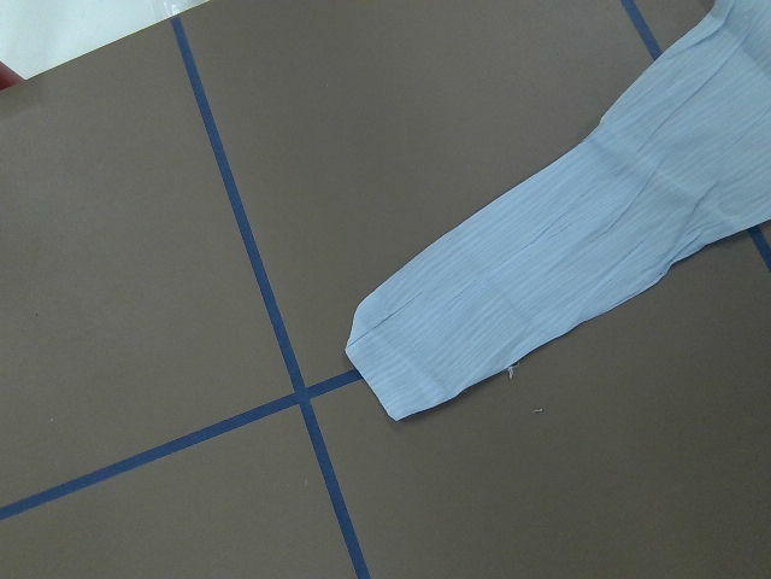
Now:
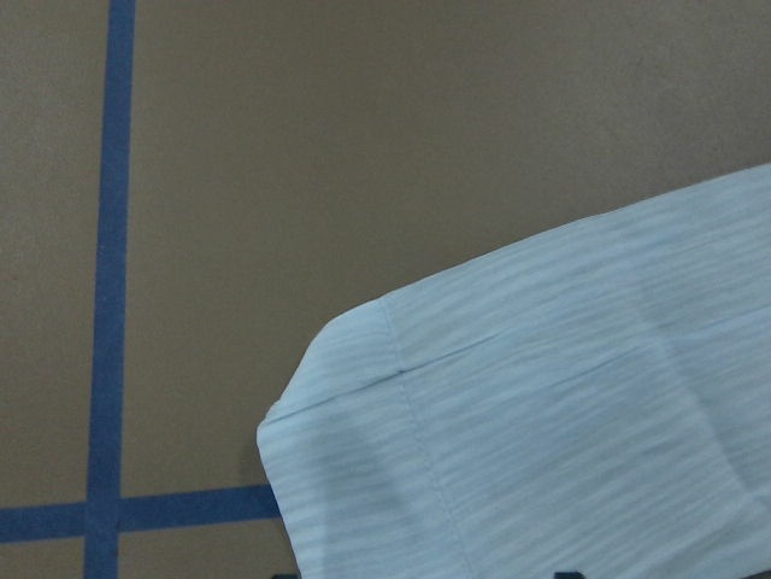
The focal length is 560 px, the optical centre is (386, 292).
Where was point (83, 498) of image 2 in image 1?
[293, 391]
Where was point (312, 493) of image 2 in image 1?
[369, 366]
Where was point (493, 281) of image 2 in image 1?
[414, 272]
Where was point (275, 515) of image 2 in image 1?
[360, 378]
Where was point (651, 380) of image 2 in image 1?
[482, 291]
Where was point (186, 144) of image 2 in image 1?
[282, 254]
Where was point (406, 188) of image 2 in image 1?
[372, 245]
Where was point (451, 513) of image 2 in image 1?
[420, 359]
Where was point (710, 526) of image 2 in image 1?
[514, 337]
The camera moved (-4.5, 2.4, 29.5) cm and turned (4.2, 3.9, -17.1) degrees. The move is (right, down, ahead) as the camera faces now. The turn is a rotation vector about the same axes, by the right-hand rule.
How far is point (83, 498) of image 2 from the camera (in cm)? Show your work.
In image 1: (293, 391)
Lens distortion: small
With the camera's turn undone = (293, 391) rotated by (-4.2, -3.9, 17.1) degrees = (220, 397)
Disparity in x = 220 - 83 = 137 px
Pixels from centre = 220 - 386 = -166 px
Depth = (focal length * move right - pixels from centre * move ahead) / disparity = (560 * (-4.5) - (-166) * 29.5) / 137 = (-2520 - (-4897)) / 137 = 2377 / 137 = 17.4 cm
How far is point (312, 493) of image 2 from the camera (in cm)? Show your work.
In image 1: (369, 366)
Lens distortion: small
With the camera's turn undone = (369, 366) rotated by (-4.2, -3.9, 17.1) degrees = (303, 394)
Disparity in y = 394 - 493 = -99 px
Pixels from centre = 394 - 292 = 102 px
Depth = (focal length * move down - pixels from centre * move ahead) / disparity = (560 * 2.4 - 102 * 29.5) / (-99) = (1344 - 3009) / (-99) = -1665 / (-99) = 16.8 cm
